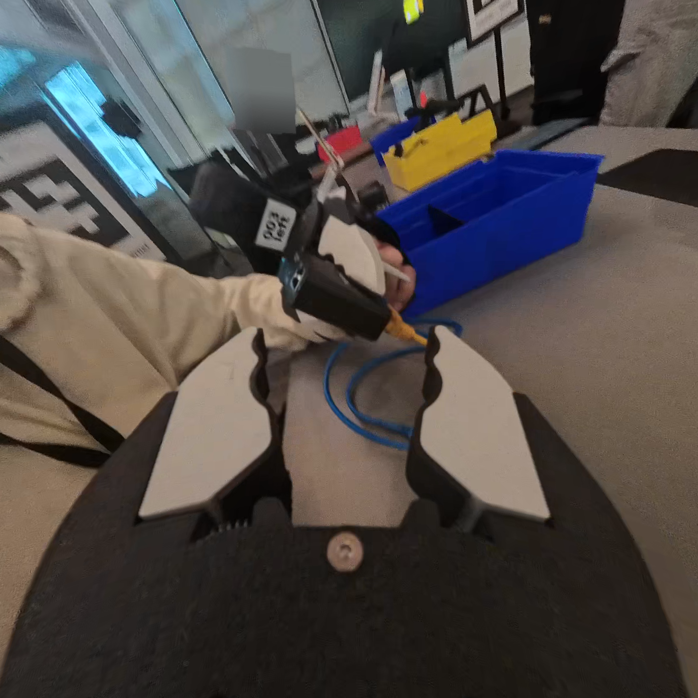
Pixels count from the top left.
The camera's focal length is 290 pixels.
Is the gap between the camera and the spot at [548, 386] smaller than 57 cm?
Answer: yes
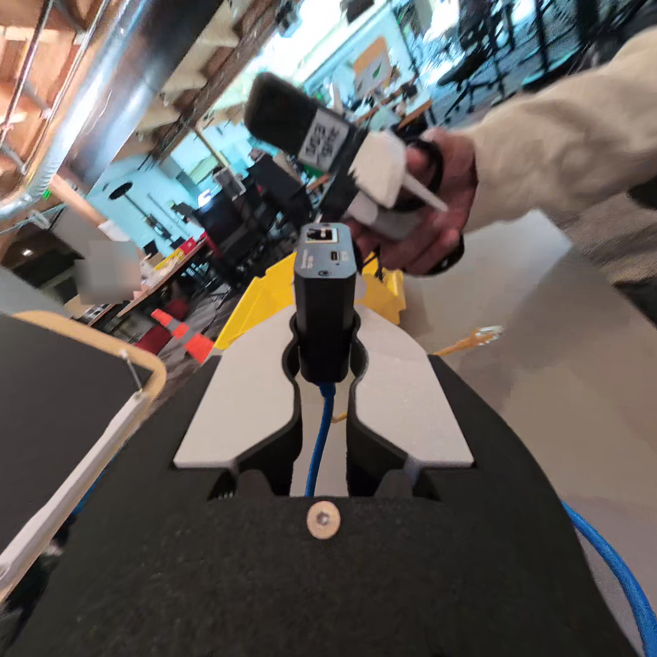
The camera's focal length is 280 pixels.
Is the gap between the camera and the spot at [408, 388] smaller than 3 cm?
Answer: no
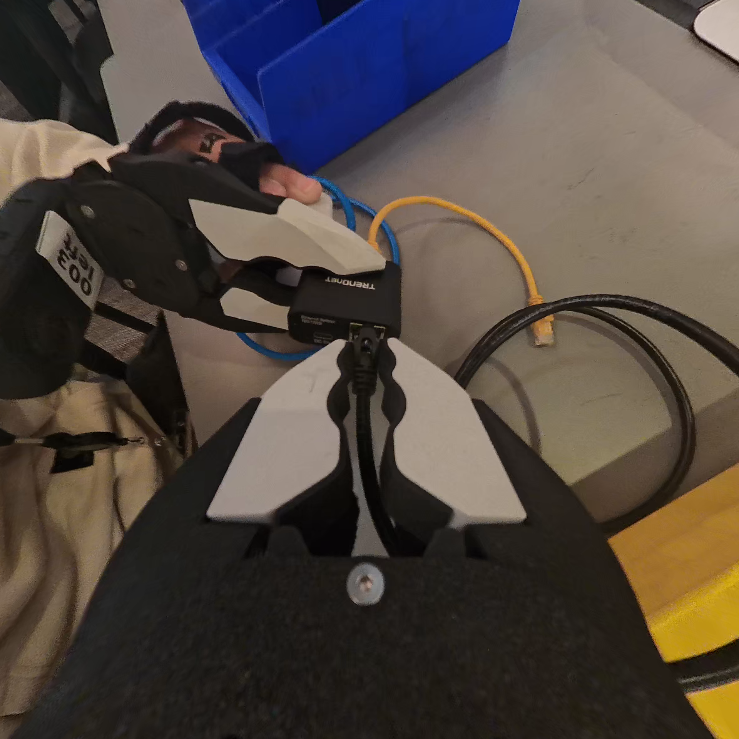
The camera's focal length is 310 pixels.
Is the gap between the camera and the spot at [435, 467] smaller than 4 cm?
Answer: no
